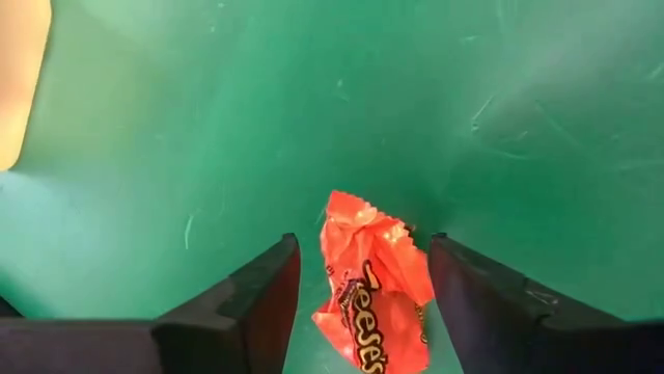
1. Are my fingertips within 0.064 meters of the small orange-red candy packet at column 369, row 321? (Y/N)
Y
